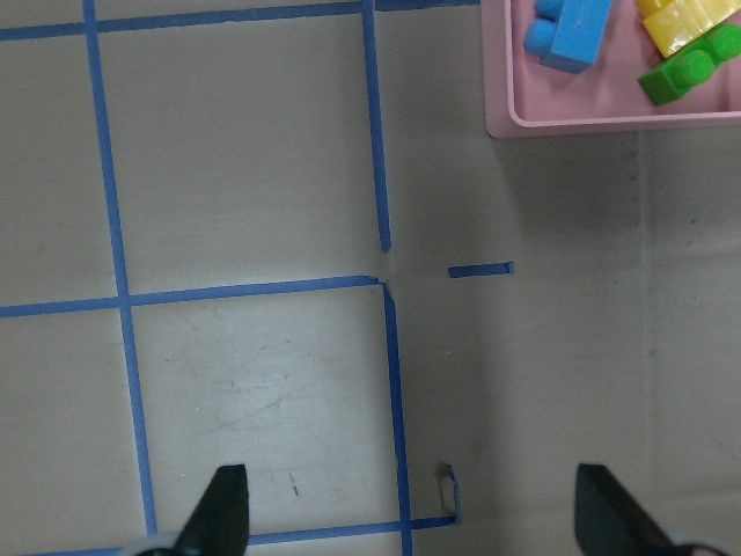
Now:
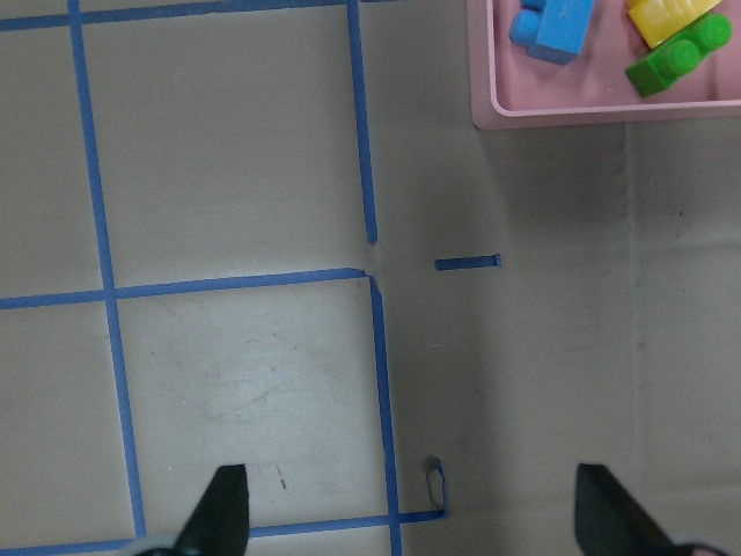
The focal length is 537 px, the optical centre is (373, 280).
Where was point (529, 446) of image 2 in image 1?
[541, 452]
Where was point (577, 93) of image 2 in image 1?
[590, 102]
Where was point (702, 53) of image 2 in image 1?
[715, 63]
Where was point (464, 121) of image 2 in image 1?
[478, 129]
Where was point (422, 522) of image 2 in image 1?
[434, 528]
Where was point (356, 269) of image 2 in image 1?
[369, 276]
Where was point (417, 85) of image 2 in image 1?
[431, 93]
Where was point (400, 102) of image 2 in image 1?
[414, 110]
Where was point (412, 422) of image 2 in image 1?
[425, 428]
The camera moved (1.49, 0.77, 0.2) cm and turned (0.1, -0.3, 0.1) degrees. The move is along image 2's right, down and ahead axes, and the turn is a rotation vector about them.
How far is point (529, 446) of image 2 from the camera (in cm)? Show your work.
Same point in image 1: (541, 452)
Lens distortion: small
Without the rotation = (541, 452) rotated by (-0.1, 0.3, -0.1) degrees = (544, 453)
Shift in x = 544 − 529 = 15 px
Pixels from centre = 544 − 373 = 171 px
Depth = (focal length × move right − pixels from centre × move ahead) ÷ shift = (537 × 1.49 − 171 × 0.2) ÷ 15 = (800.13 − 34.2) ÷ 15 = 765.93 ÷ 15 = 51.1 cm
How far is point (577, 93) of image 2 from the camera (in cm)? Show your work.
Same point in image 1: (590, 102)
Lens distortion: small
Without the rotation = (590, 102) rotated by (-0.1, 0.3, -0.1) degrees = (593, 102)
Shift in x = 593 − 577 = 16 px
Pixels from centre = 593 − 373 = 220 px
Depth = (focal length × move right − pixels from centre × move ahead) ÷ shift = (537 × 1.49 − 220 × 0.2) ÷ 16 = (800.13 − 44) ÷ 16 = 756.13 ÷ 16 = 47.3 cm
